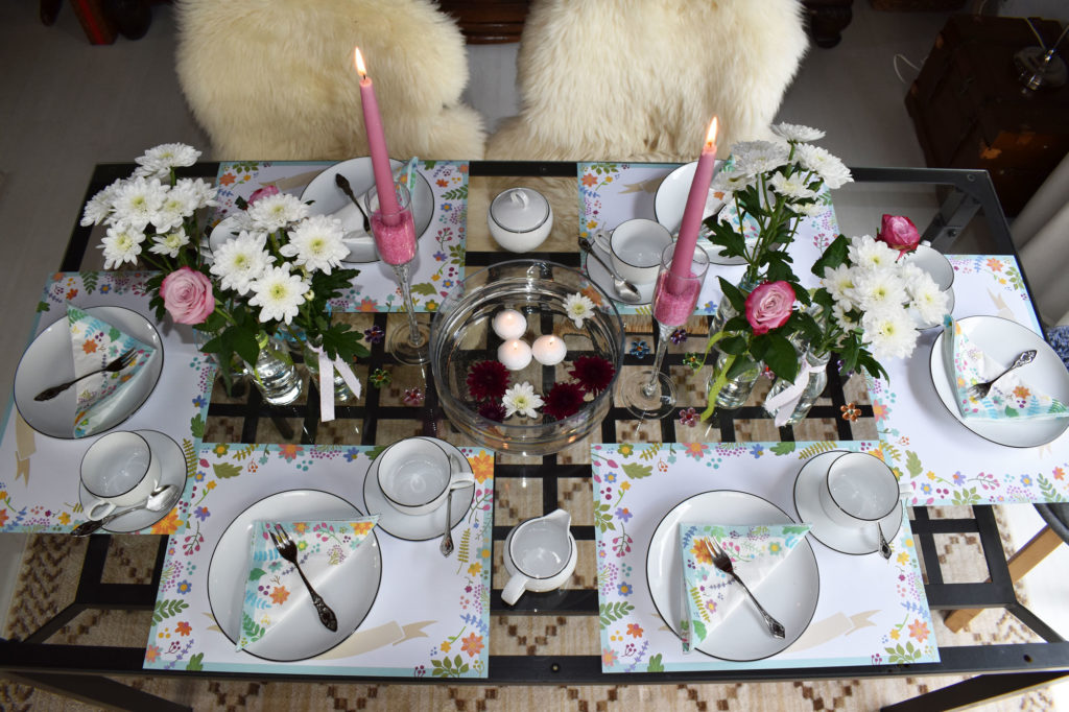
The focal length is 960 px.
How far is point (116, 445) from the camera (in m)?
1.154
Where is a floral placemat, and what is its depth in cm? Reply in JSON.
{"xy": [401, 609], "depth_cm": 108.6}
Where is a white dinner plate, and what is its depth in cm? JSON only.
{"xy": [331, 588], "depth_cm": 109.9}
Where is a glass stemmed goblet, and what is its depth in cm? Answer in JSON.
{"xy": [400, 260], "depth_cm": 110.8}
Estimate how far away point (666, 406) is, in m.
1.226
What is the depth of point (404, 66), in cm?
158.0
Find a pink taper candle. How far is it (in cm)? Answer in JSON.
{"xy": [376, 141], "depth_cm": 98.7}
